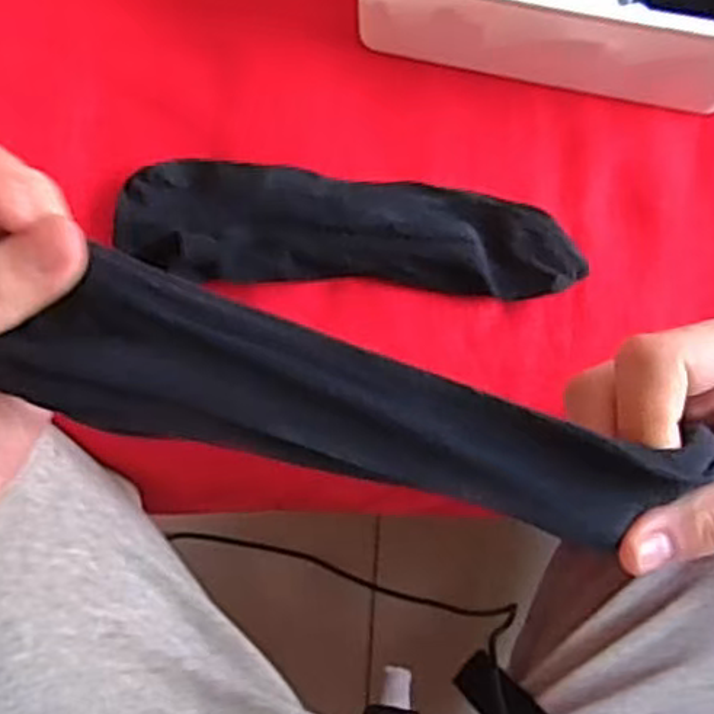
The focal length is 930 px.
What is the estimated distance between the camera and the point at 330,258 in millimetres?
452

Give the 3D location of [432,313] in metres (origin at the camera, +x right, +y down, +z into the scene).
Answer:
(0.037, -0.021, 0.457)

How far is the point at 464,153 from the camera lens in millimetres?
481

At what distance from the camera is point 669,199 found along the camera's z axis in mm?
480

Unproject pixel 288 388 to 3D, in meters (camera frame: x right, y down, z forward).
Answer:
(-0.021, 0.010, 0.285)

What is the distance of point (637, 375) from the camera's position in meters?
0.30

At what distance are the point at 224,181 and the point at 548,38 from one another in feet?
0.56

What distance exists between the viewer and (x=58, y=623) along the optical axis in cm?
42.8

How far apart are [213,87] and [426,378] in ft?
0.87

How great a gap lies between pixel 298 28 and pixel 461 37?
0.287 feet

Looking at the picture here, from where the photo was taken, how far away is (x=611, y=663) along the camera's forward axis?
1.941 ft

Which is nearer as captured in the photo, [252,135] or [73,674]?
[73,674]

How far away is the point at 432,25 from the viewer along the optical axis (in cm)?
45.9

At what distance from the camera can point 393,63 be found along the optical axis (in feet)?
1.60

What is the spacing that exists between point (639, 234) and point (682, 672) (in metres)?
0.29

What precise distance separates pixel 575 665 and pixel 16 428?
420 millimetres

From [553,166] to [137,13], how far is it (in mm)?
232

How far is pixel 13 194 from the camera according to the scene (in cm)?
27.4

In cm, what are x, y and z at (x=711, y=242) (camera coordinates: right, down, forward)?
(17.7, -5.7, 47.3)

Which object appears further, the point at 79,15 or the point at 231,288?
the point at 79,15
